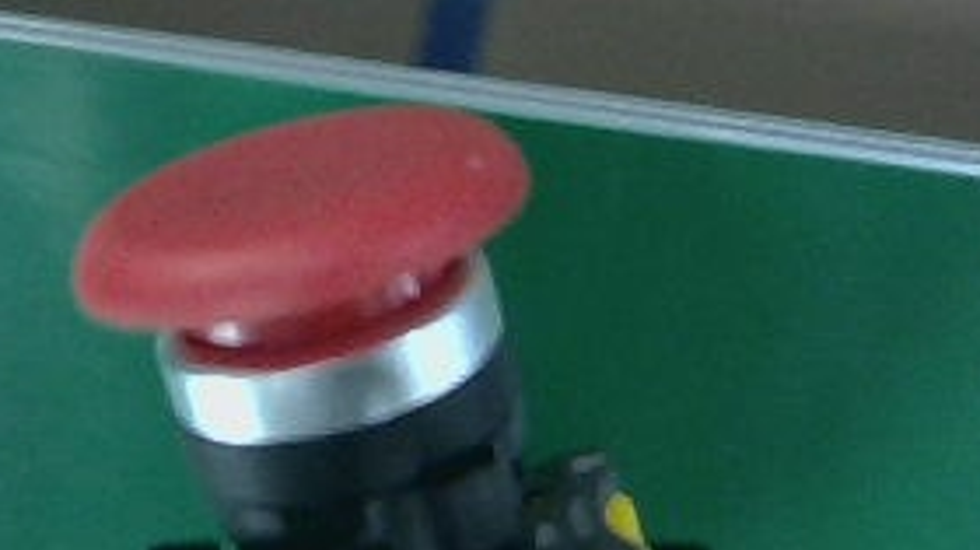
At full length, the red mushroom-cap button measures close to 41 mm.
